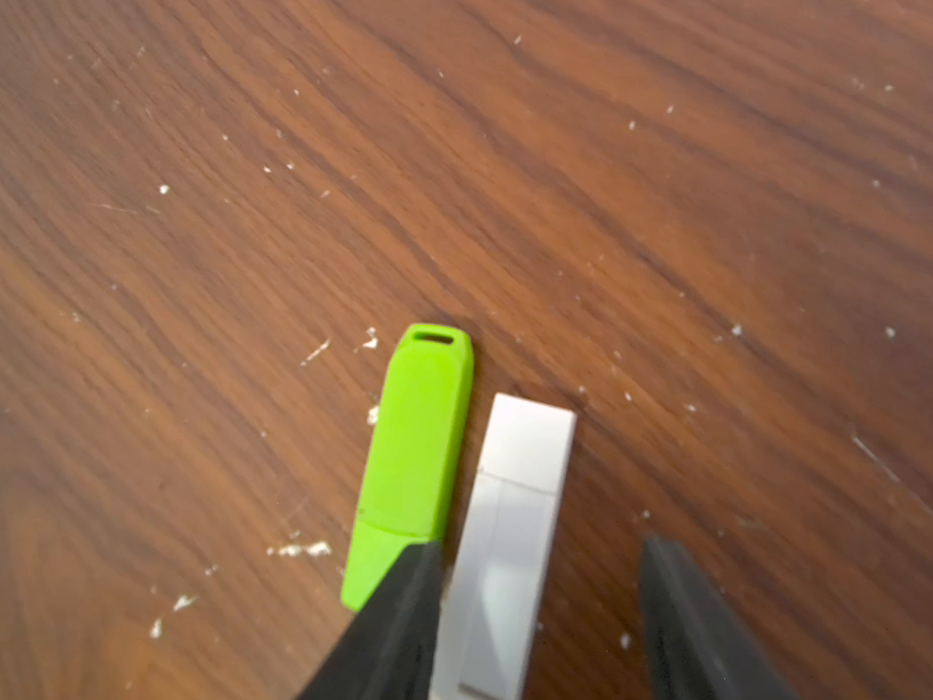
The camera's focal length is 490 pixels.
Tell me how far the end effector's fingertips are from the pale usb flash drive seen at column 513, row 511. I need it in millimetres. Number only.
11
